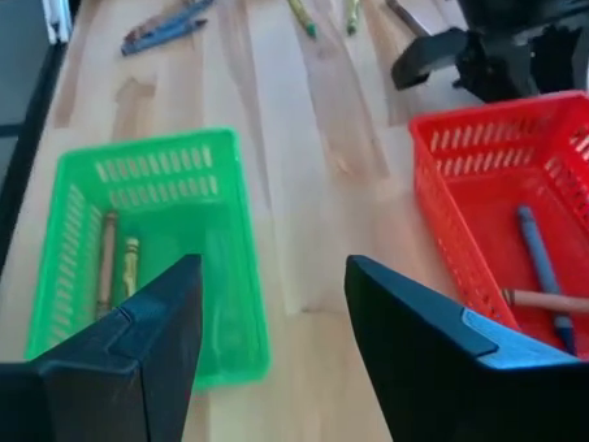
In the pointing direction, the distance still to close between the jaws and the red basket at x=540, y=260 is 124 mm.
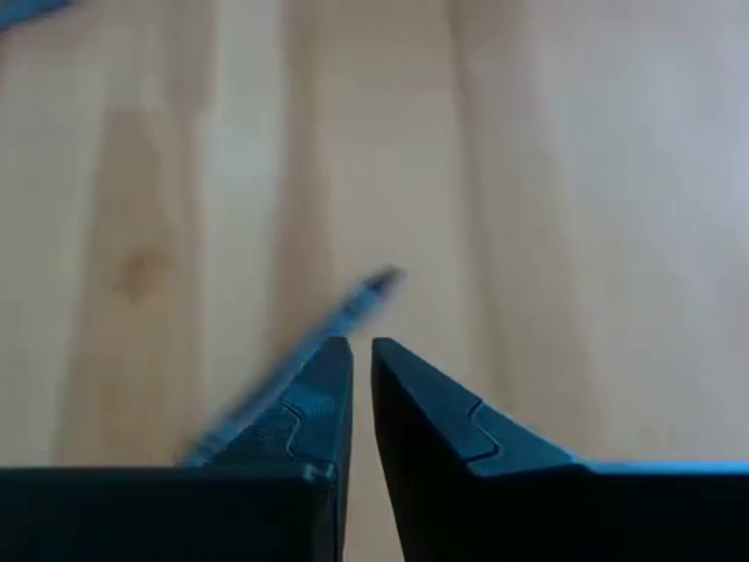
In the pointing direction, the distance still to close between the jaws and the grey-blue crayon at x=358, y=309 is 44 mm.
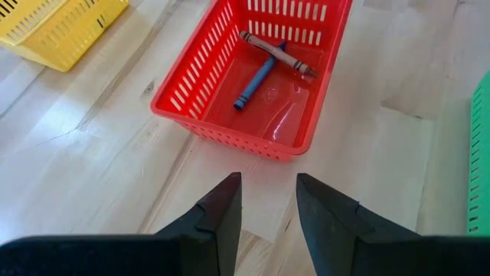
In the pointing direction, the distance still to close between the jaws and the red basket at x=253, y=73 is 153 mm.
